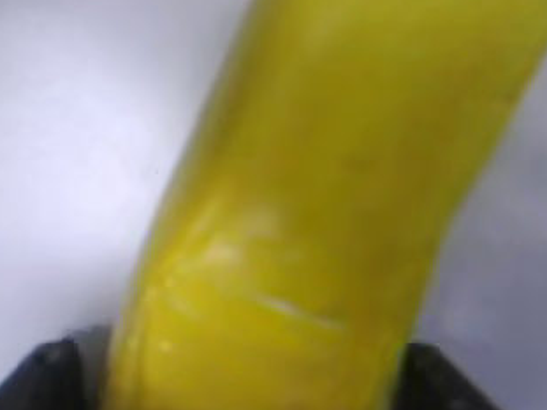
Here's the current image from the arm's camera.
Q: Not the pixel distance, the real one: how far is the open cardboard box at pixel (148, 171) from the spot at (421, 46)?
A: This image doesn't seem to have an open cardboard box in it.
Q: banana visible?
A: yes
